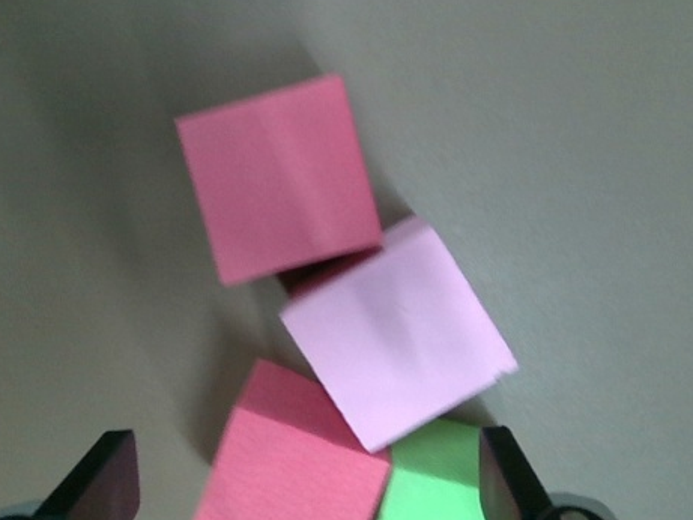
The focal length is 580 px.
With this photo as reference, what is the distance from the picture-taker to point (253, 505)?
0.213m

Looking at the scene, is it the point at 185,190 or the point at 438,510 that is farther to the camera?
the point at 185,190

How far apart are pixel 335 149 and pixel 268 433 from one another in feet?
0.337

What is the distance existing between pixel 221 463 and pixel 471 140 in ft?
0.543

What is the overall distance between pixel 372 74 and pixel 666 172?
139mm

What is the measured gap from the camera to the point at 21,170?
25.6 centimetres

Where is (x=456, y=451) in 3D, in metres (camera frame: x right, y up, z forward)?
(0.044, -0.077, 0.239)

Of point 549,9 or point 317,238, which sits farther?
point 549,9

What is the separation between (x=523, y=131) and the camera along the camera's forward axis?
25.4 centimetres

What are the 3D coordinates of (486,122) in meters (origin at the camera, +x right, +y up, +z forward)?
(0.062, 0.061, 0.253)

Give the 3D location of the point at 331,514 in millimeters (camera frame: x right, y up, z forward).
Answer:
(-5, -91, 213)

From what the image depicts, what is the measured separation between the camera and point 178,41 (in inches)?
9.77

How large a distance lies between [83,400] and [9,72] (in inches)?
5.94

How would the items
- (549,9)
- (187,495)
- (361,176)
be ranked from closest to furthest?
(361,176) < (549,9) < (187,495)

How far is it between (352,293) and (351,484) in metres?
0.069

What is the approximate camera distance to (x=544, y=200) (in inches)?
10.17

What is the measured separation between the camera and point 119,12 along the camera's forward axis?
0.246 metres

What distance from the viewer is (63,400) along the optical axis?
0.271 m

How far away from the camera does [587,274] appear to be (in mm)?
263

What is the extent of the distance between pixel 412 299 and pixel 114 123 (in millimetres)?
153

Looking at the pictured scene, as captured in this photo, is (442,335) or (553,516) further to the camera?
(442,335)

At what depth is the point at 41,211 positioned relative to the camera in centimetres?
25.9

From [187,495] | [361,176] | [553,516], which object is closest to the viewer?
[553,516]
